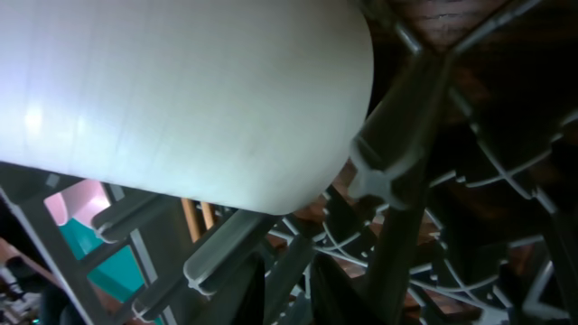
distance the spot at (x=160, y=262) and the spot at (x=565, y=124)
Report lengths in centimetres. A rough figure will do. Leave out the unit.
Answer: 23
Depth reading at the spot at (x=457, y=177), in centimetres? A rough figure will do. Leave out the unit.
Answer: 10
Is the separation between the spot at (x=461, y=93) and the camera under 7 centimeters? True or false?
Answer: false
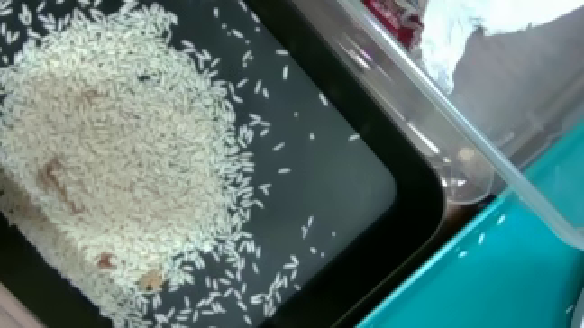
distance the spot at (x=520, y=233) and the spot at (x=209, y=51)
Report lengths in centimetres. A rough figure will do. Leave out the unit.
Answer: 20
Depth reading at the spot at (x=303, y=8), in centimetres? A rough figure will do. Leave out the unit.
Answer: 29
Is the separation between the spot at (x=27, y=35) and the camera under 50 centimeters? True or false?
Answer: true
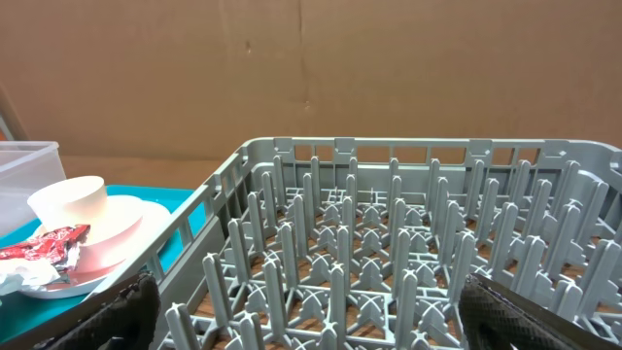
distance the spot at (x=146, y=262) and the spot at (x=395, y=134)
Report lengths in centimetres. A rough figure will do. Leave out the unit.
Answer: 46
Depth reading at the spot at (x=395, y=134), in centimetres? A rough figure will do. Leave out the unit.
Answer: 58
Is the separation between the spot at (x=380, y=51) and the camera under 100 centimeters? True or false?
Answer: true
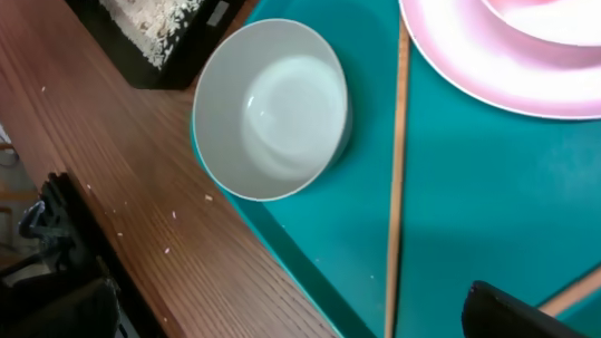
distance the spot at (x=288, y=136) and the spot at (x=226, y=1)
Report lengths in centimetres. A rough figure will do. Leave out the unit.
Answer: 12
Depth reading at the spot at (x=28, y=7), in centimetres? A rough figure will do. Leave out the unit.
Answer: 47
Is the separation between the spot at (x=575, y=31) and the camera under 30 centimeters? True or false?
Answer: true
